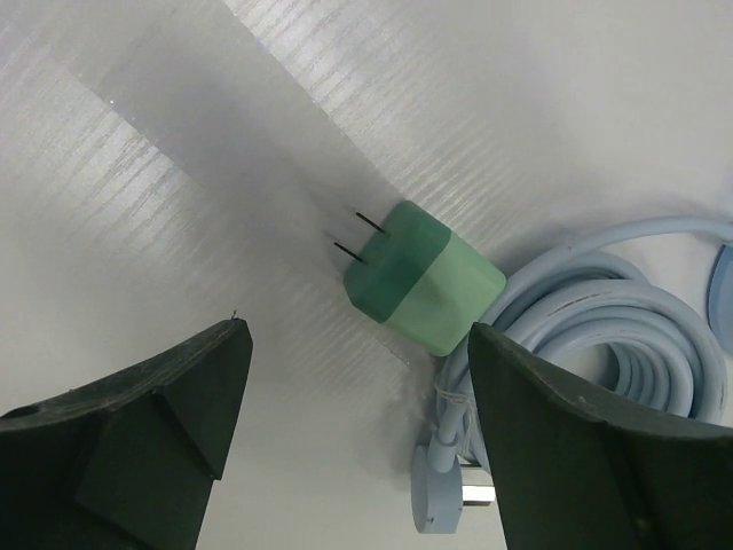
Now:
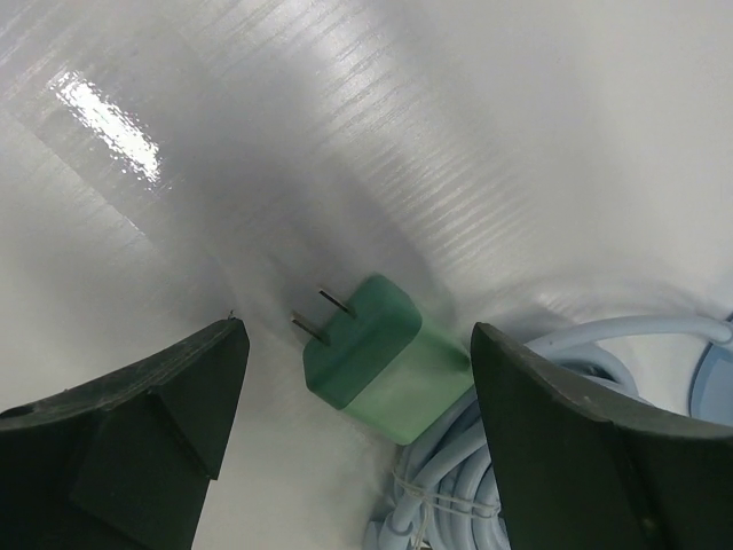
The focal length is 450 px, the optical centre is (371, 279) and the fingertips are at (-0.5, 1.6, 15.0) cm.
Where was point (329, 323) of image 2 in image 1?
[367, 243]
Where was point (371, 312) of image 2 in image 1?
[403, 233]
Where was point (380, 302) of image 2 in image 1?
[409, 225]
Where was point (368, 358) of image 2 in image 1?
[405, 270]
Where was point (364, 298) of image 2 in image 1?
[396, 221]
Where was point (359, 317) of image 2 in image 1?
[392, 238]
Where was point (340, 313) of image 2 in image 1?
[376, 233]
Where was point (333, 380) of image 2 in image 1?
[374, 294]
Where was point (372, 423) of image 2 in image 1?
[412, 336]
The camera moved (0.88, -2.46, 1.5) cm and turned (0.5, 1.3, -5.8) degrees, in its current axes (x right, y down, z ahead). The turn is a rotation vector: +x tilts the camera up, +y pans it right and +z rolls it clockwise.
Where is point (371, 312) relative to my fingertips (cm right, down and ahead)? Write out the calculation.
Same point in image 1: (403, 233)
Lens distortion: small
With the camera's turn undone = (403, 233) rotated by (-0.5, -1.3, 5.8) degrees = (397, 240)
Disparity in y = 240 - 312 = -72 px
Pixels from centre = 240 - 279 = -39 px
Depth = (focal length * move down - pixels from centre * move ahead) / disparity = (450 * (-2.46) - (-39) * 1.5) / (-72) = (-1107 - (-58.5)) / (-72) = -1048.5 / (-72) = 14.6 cm
Right of the camera = (x - centre x) * depth / focal length = (371 - 371) * 14.6 / 450 = 0.0 cm
Down from the camera = (y - centre y) * depth / focal length = (312 - 279) * 14.6 / 450 = 1.1 cm
From the fingertips = (right, down, depth) - fingertips = (0.0, 1.1, 14.6) - (-0.5, 1.6, 15.0) = (0.5, -0.5, -0.4) cm
Would closing now pinch that exact spot? yes
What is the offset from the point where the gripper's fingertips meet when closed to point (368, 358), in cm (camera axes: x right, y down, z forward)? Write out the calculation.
Same point in image 1: (405, 270)
Lens distortion: small
With the camera's turn undone = (405, 270) rotated by (-0.5, -1.3, 5.8) degrees = (395, 277)
Disparity in y = 277 - 358 = -81 px
Pixels from centre = 277 - 279 = -2 px
Depth = (focal length * move down - pixels from centre * move ahead) / disparity = (450 * (-2.46) - (-2) * 1.5) / (-81) = (-1107 - (-3)) / (-81) = -1104 / (-81) = 13.6 cm
Right of the camera = (x - centre x) * depth / focal length = (368 - 371) * 13.6 / 450 = -0.1 cm
Down from the camera = (y - centre y) * depth / focal length = (358 - 279) * 13.6 / 450 = 2.4 cm
From the fingertips = (right, down, depth) - fingertips = (-0.1, 2.4, 13.6) - (-0.5, 1.6, 15.0) = (0.4, 0.8, -1.4) cm
Would closing now pinch that exact spot? yes
